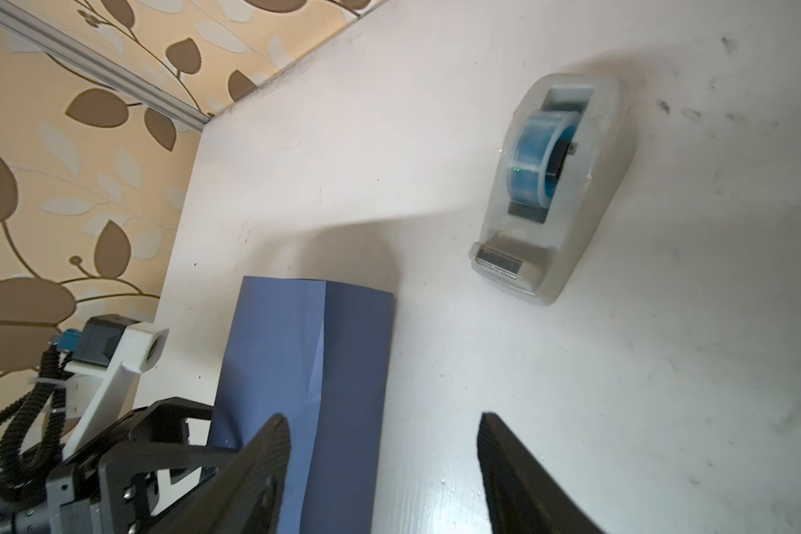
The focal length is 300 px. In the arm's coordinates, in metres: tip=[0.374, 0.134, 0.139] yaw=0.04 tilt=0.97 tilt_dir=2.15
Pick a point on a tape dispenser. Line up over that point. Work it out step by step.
Tape dispenser: pixel (551, 194)
Where the gripper would land: (501, 396)
Gap right in the image ~ 0.052 m
Gap up in the image ~ 0.100 m
Image right, in the arm's axes = (cos(yaw), sin(yaw)) = (cos(0.04), sin(0.04)) = (0.999, 0.040)
Image up, in the arm's axes = (-sin(yaw), cos(yaw)) = (-0.040, 0.999)
Move = gap right * image right + gap up * image up = 0.052 * (0.999, 0.040) + 0.100 * (-0.040, 0.999) = (0.048, 0.102) m
Goal = tip + move = (0.374, 0.134) + (0.048, 0.102) = (0.422, 0.236) m
Distance to move = sqrt(0.048**2 + 0.102**2) = 0.113 m
Lined up to begin with (within 0.02 m)? 0.113 >= 0.02, so no
